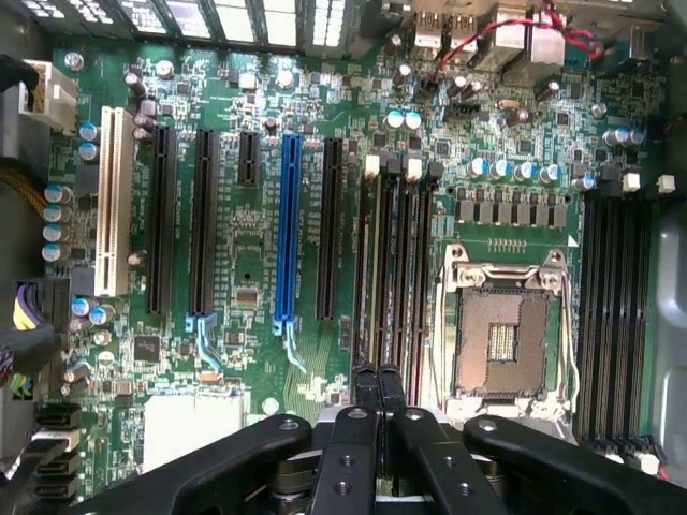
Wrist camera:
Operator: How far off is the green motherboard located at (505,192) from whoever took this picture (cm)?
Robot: 22.5 centimeters.
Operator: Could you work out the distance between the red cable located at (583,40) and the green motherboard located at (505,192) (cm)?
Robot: 8.7 centimeters.
